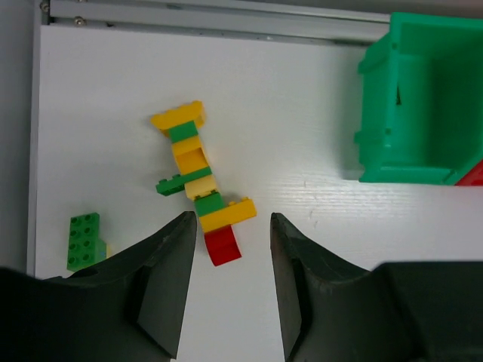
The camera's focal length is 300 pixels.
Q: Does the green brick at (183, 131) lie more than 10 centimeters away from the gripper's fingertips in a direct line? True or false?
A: true
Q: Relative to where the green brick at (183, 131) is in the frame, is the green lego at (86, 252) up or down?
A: down
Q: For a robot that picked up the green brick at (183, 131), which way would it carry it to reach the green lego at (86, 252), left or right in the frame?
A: left
